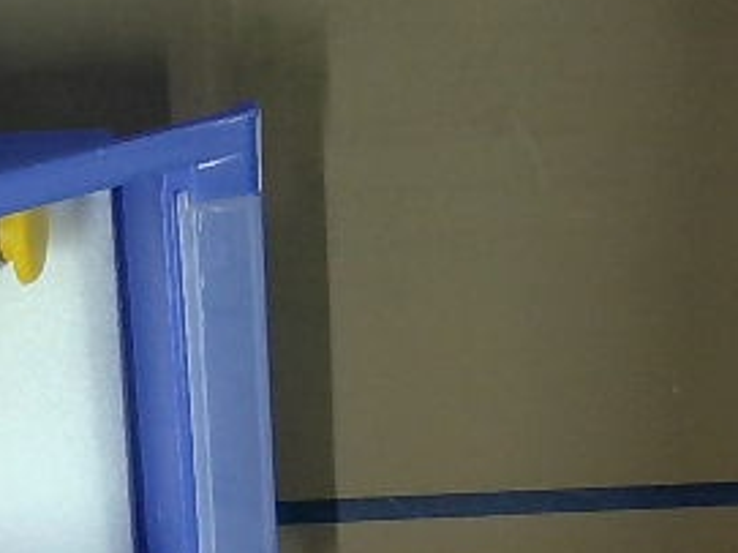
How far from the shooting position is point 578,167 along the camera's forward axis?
1.526ft

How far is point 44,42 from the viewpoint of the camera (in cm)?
42.6

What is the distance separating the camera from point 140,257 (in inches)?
16.26

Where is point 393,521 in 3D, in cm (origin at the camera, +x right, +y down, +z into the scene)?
(0.9, 9.5, 50.5)

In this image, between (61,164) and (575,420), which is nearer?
(61,164)

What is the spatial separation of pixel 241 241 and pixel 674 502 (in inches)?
8.67

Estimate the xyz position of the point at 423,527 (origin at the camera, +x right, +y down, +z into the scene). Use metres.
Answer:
(0.020, 0.097, 0.507)

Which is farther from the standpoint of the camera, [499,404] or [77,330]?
[499,404]

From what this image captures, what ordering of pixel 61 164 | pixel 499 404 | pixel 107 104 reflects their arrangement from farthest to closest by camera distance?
pixel 499 404, pixel 107 104, pixel 61 164

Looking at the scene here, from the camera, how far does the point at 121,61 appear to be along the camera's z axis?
1.415 feet

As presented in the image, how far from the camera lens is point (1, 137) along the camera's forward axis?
0.425 meters

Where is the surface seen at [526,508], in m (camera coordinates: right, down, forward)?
(0.061, 0.089, 0.510)

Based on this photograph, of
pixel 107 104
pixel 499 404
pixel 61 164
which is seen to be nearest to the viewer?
pixel 61 164

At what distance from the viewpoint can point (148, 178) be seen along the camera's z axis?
0.392m

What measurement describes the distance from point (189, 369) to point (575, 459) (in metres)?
0.177

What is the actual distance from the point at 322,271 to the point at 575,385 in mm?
108

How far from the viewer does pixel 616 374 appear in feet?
1.623

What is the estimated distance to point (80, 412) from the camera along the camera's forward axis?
1.469 ft

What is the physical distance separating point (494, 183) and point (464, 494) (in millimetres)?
125

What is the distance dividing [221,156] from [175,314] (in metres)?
0.053

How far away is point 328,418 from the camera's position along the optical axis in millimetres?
486

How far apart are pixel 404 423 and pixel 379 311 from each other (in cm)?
4.7
